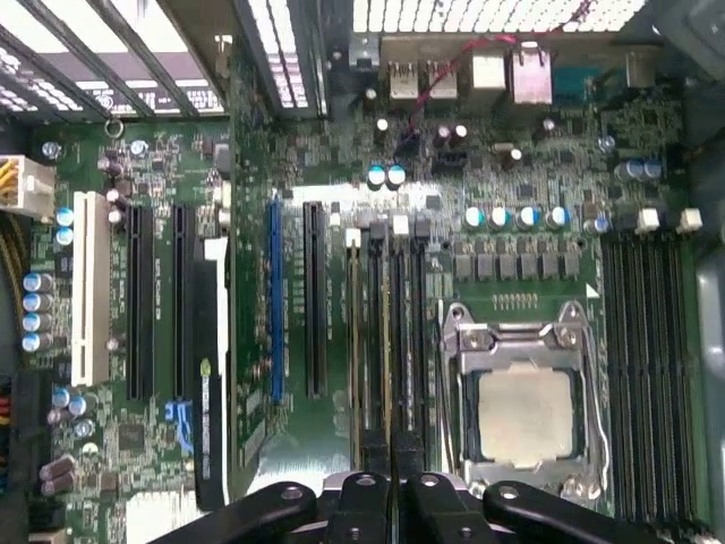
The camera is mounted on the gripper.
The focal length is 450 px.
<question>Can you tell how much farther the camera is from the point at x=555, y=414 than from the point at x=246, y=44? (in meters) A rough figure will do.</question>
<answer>It's 0.05 meters deeper.</answer>
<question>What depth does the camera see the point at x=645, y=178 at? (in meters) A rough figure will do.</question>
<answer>Looks like 0.22 meters.</answer>
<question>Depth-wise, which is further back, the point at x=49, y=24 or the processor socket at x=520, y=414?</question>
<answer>Farther: the processor socket at x=520, y=414</answer>
